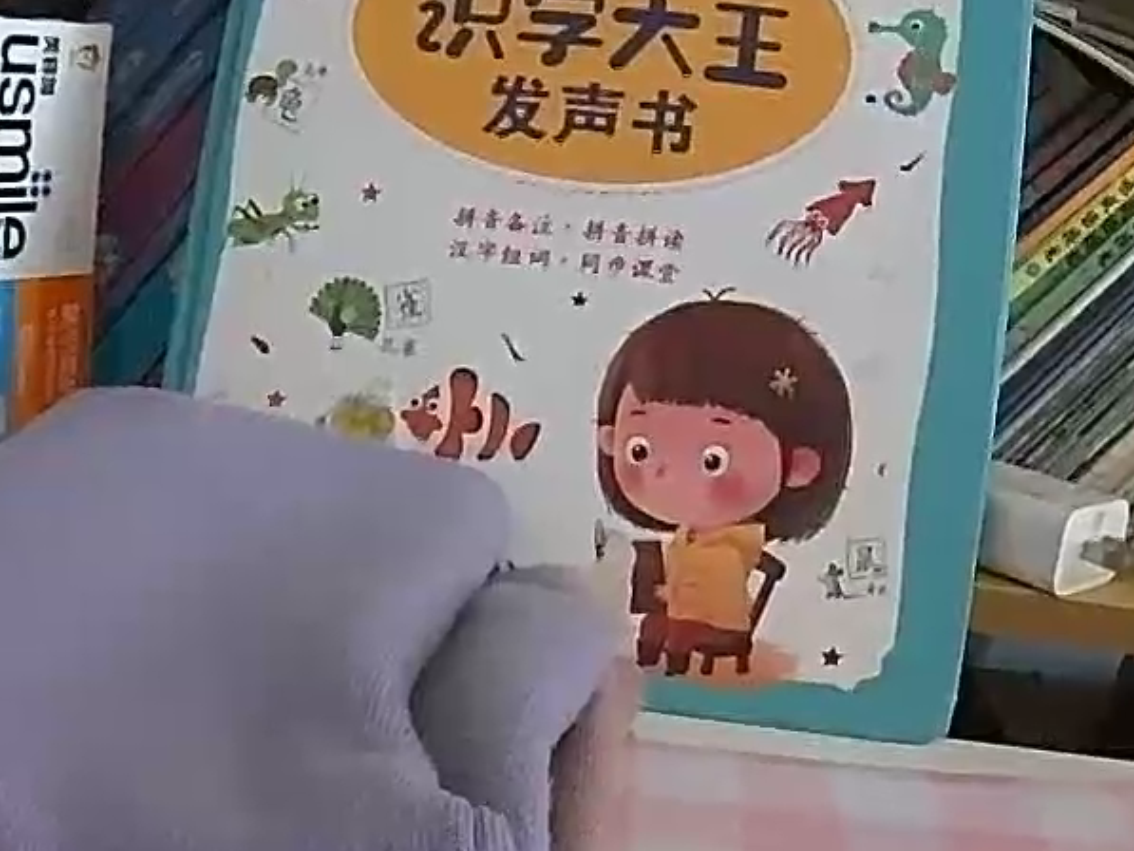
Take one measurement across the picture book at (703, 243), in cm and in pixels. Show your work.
Actual span ≈ 23.6 cm
Edges: (203, 179), (1004, 282)
Apparent span = √((1004 - 203)² + (282 - 179)²) = 808 px
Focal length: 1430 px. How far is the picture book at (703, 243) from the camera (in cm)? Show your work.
Distance from the camera = focal length · actual span / apparent span = 1430 · 23.6 / 808 = 41.8 cm
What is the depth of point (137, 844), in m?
0.202
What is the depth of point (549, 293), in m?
0.395
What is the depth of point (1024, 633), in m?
0.400
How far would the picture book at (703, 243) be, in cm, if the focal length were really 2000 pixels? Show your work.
Distance from the camera = focal length · actual span / apparent span = 2000 · 23.6 / 808 = 58.4 cm
